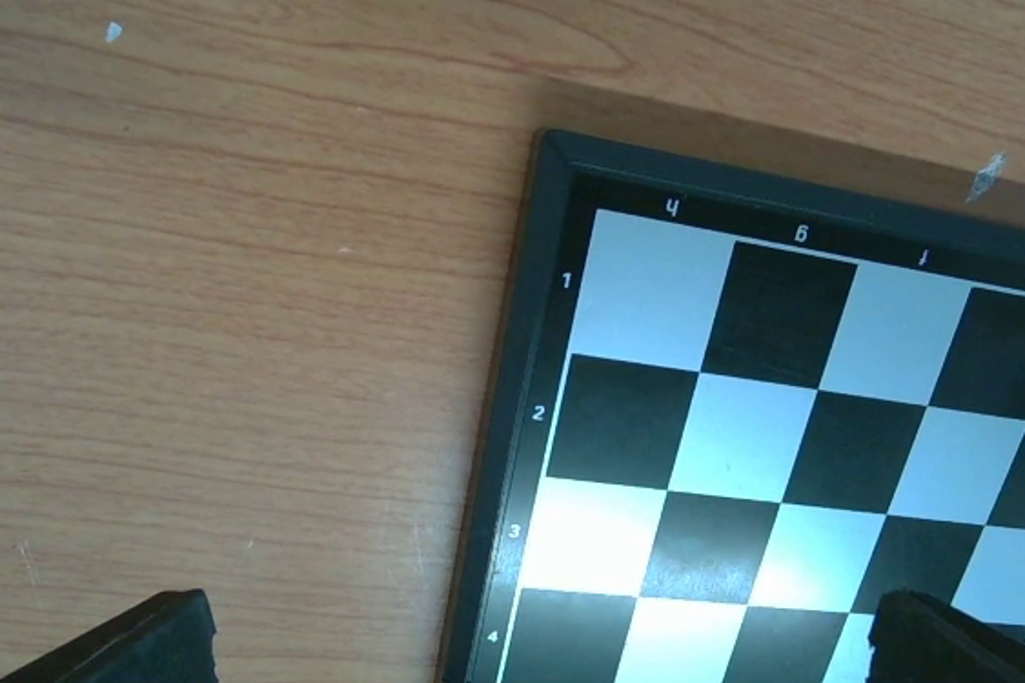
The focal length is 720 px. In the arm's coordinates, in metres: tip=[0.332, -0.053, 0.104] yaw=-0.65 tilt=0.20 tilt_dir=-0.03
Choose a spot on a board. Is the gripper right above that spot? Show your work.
Board: pixel (785, 401)
Spot straight below the gripper: (488, 424)
Offset right in the image ≈ 0.072 m
Offset up in the image ≈ 0.002 m
Image right, in the arm's axes = (cos(yaw), sin(yaw)) = (cos(-0.65), sin(-0.65)) = (0.796, -0.605)
Image up, in the arm's axes = (-sin(yaw), cos(yaw)) = (0.605, 0.796)
Move = offset right × image right + offset up × image up = 0.072 × (0.796, -0.605) + 0.002 × (0.605, 0.796) = (0.059, -0.042) m
New position = tip + move = (0.332, -0.053) + (0.059, -0.042) = (0.391, -0.095) m
Length of the move = √(0.059² + (-0.042)²) = 0.072 m
Lined up (within 0.02 m)? 0.072 ≥ 0.02, so no
